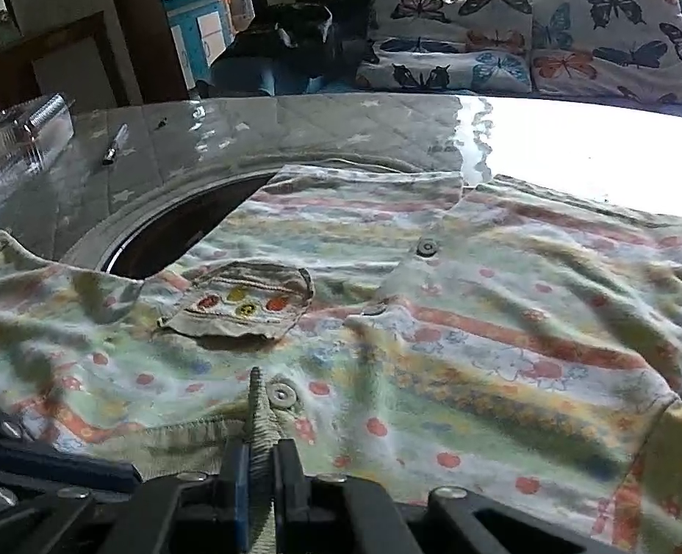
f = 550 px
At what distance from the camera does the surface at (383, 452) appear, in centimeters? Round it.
roughly 22 cm
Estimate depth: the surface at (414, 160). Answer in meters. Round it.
roughly 0.46 m
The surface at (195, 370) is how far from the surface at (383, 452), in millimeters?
roughly 111 mm
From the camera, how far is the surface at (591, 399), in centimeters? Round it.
roughly 22 cm
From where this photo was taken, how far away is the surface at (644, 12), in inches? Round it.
roughly 58 in
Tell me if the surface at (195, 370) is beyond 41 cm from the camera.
nope
